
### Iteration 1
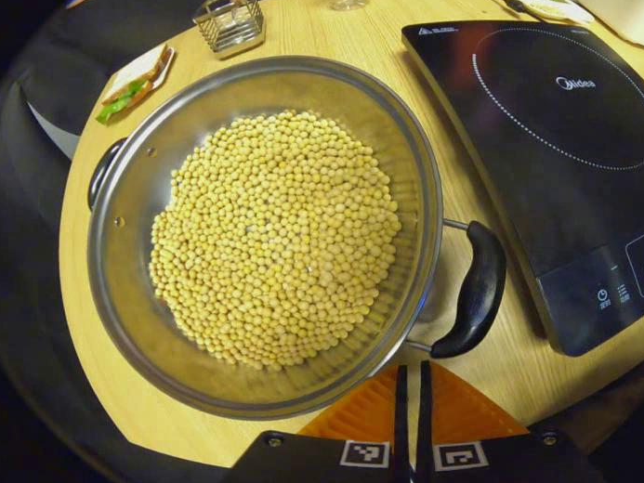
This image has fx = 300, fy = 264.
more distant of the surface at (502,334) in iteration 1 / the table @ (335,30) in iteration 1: table @ (335,30) in iteration 1
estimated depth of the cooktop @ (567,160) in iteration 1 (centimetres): 14.4

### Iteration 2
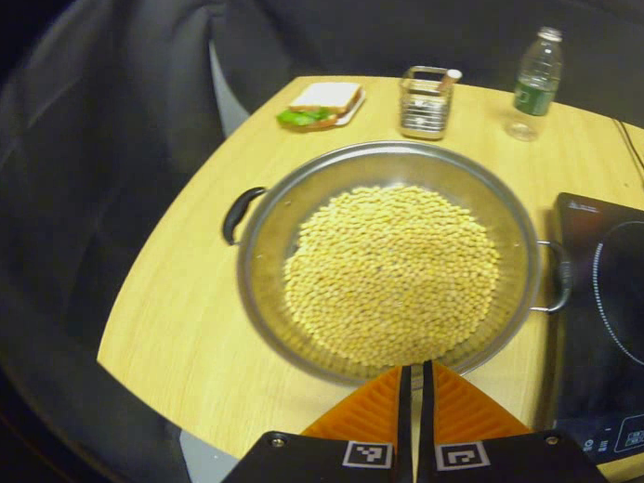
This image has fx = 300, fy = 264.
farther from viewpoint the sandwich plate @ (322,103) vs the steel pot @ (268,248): sandwich plate

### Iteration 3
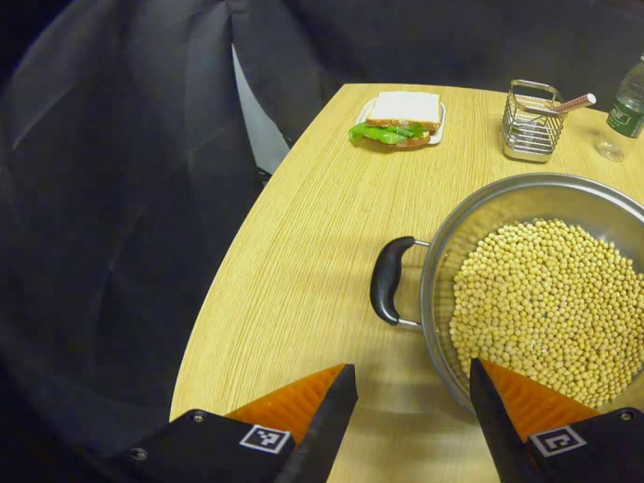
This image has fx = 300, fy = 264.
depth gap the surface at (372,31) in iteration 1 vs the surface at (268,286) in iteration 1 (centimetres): 7.4

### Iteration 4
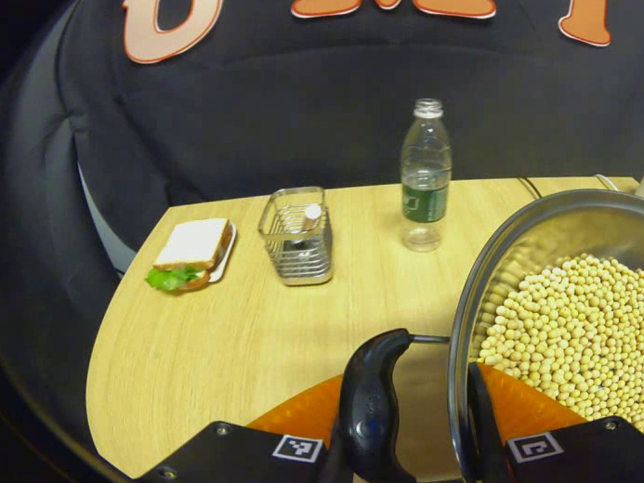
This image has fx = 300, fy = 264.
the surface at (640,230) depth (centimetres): 12.2
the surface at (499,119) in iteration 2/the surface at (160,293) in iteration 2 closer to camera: surface at (160,293) in iteration 2
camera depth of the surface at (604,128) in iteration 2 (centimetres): 34.8
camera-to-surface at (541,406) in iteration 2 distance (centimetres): 17.0
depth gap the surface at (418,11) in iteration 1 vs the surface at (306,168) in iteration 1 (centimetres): 5.7
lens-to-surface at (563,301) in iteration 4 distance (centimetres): 14.4
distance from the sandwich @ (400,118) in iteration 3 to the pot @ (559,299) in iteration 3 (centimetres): 30.8
